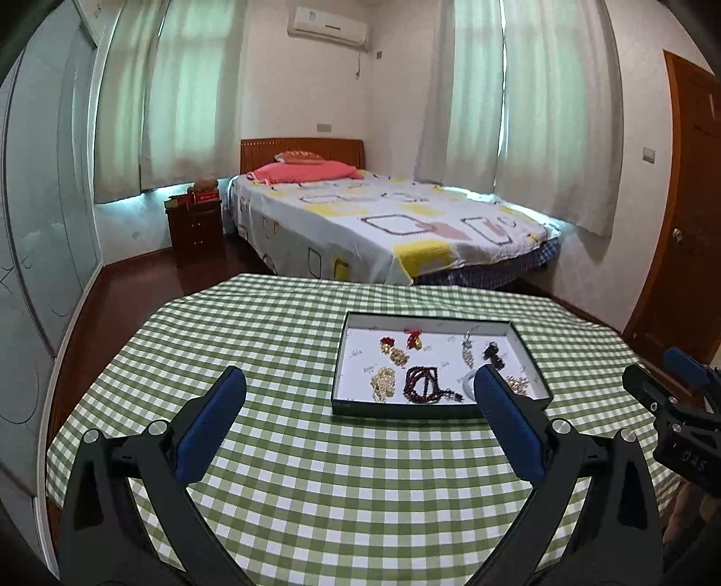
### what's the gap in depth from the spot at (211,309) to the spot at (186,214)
Around 48.0 inches.

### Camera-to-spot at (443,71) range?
Around 66.0 inches.

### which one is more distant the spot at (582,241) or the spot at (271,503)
The spot at (582,241).

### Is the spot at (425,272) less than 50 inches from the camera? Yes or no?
Yes.

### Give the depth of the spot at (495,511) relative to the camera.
Around 8.4 inches.

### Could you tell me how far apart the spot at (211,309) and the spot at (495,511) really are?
Around 24.7 inches.

